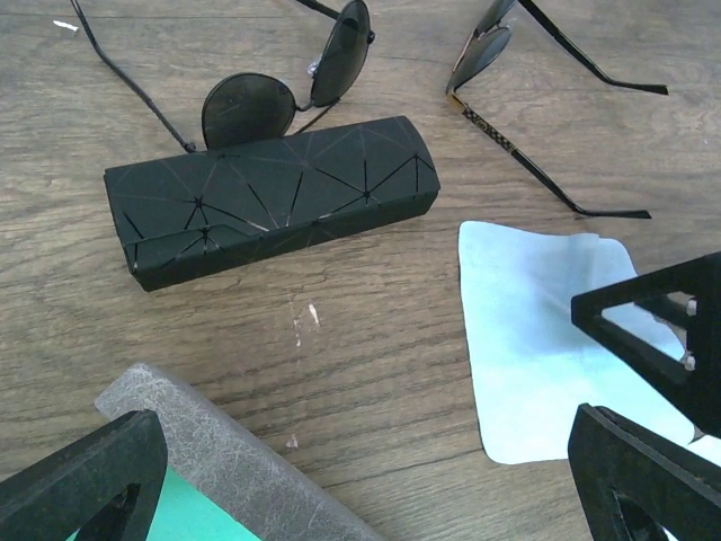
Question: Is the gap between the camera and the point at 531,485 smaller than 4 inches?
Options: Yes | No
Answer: No

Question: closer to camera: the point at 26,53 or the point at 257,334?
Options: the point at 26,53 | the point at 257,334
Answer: the point at 257,334

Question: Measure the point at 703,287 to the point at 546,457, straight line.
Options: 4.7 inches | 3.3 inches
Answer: 4.7 inches

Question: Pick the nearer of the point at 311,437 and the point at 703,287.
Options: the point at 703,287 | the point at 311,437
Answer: the point at 703,287

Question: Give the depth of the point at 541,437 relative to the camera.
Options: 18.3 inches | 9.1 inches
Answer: 9.1 inches

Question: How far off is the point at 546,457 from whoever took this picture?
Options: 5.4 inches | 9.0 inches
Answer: 9.0 inches

